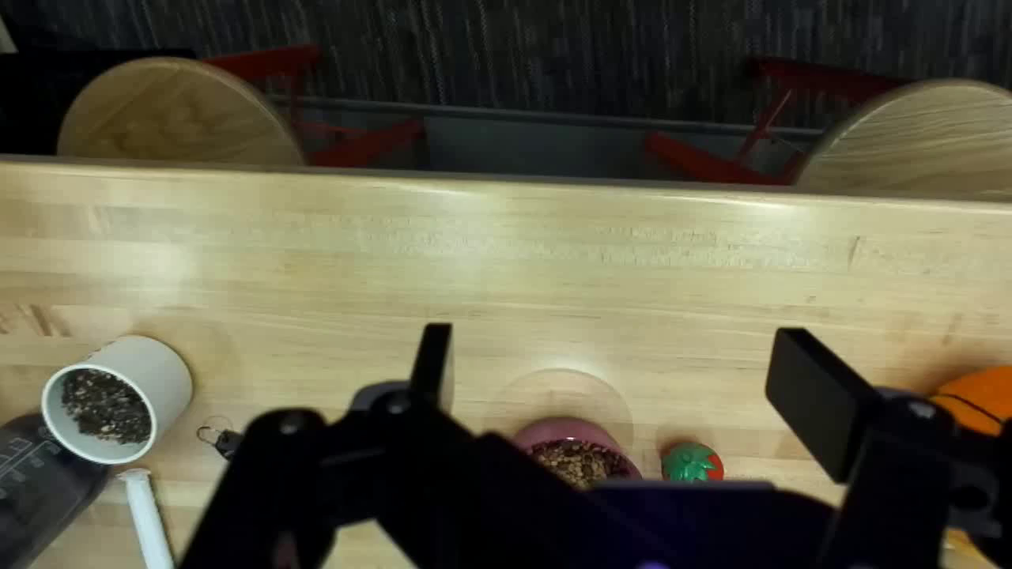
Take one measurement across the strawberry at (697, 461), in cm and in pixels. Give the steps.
Real span ≈ 4.4 cm
Endpoints: (660, 461), (721, 461)
Span in pixels = 721 − 660 = 61 px
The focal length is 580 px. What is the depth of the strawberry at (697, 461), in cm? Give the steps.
Depth = focal length × real span ÷ span in pixels = 580 × 4.4 ÷ 61 = 41.8 cm
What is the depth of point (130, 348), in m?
0.43
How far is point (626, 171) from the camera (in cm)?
131.2
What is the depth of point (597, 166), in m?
1.31
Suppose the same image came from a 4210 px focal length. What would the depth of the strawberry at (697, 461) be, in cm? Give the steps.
Depth = focal length × real span ÷ span in pixels = 4210 × 4.4 ÷ 61 = 303.7 cm
